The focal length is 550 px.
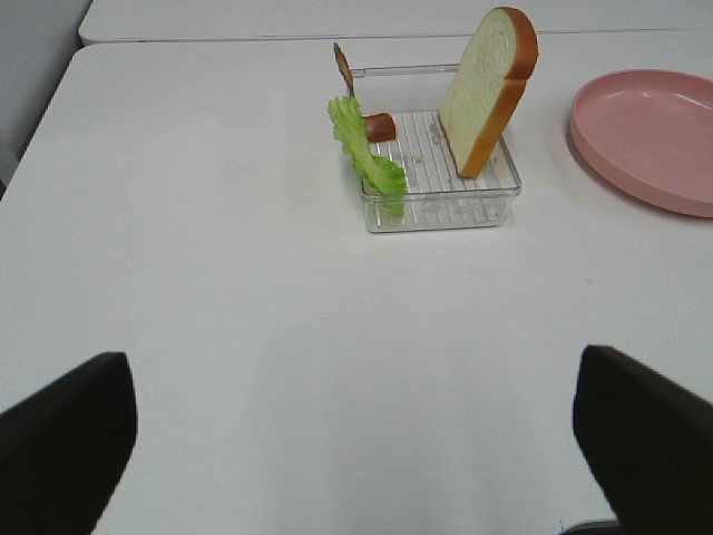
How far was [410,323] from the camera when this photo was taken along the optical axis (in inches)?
16.38

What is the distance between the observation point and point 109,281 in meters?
0.44

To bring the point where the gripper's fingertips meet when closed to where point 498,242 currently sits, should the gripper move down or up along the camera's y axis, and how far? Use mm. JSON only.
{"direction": "up", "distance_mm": 32}

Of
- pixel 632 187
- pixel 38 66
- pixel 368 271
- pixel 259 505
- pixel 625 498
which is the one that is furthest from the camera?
pixel 38 66

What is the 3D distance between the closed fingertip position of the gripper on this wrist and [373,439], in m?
0.25

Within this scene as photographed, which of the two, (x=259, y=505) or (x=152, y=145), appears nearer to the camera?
(x=259, y=505)

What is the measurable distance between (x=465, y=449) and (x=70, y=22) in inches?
26.44

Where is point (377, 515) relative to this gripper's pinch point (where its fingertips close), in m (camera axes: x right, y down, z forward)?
(0.013, 0.128, 0.205)

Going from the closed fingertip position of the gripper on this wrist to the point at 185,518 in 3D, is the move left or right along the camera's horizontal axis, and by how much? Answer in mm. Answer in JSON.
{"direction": "left", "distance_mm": 98}

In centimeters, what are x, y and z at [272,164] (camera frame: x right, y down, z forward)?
(-8.0, -7.7, 53.5)

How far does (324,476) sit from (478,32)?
38.8cm

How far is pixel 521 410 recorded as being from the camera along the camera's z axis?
37.1 centimetres

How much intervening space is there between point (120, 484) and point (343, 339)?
168 millimetres

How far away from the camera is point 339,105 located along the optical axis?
0.47 meters

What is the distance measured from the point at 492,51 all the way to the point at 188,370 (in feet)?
1.15

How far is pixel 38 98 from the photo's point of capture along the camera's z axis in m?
0.61

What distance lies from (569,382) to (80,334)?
351 mm

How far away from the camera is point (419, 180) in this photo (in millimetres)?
523

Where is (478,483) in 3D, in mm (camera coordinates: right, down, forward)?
(76, 147, 339)

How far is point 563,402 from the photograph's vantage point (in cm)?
37.5

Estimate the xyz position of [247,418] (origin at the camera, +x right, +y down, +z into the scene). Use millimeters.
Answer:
(-70, 116, 365)

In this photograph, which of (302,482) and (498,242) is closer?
(302,482)

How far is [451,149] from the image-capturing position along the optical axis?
1.781ft

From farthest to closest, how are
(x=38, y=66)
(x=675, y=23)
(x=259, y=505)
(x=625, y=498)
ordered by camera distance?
(x=675, y=23)
(x=38, y=66)
(x=259, y=505)
(x=625, y=498)

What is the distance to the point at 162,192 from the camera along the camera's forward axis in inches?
19.89

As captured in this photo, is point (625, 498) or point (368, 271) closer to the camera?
point (625, 498)
